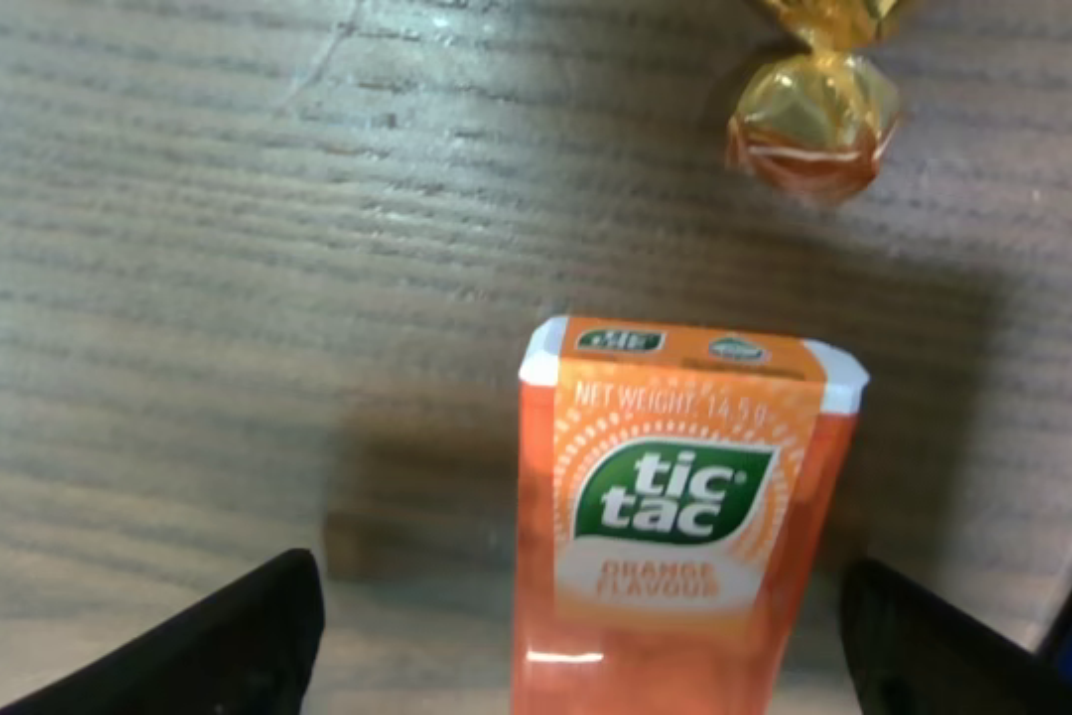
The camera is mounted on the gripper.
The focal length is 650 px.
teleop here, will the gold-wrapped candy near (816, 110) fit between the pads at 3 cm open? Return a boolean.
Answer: True
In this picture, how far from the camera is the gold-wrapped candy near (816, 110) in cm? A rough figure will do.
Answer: 7 cm.
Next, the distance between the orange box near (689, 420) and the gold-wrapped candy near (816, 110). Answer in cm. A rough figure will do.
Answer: 4 cm.
